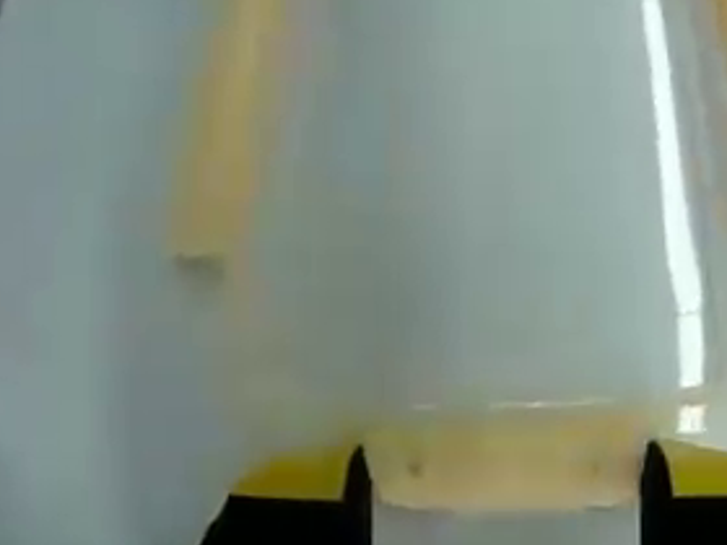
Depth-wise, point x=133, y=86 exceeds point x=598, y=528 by 55 millimetres.
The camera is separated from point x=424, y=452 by 122 millimetres.
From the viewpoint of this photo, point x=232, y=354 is 142 millimetres away.
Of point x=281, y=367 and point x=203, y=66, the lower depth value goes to point x=281, y=367.
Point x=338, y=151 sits 143 millimetres from the camera.
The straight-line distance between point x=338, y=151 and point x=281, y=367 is 57 millimetres.
